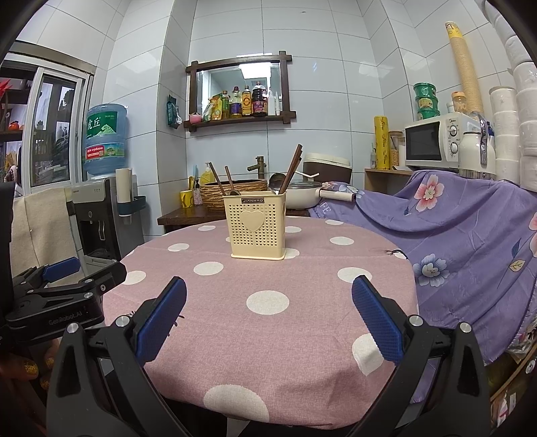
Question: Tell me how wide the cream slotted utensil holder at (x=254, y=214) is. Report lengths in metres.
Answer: Around 0.13 metres, I'd say.

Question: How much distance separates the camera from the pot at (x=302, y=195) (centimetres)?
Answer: Roughly 96 centimetres from the viewpoint.

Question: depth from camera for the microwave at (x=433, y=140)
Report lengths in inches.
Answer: Maybe 27 inches.

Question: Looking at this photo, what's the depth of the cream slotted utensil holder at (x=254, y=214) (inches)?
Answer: 18 inches.

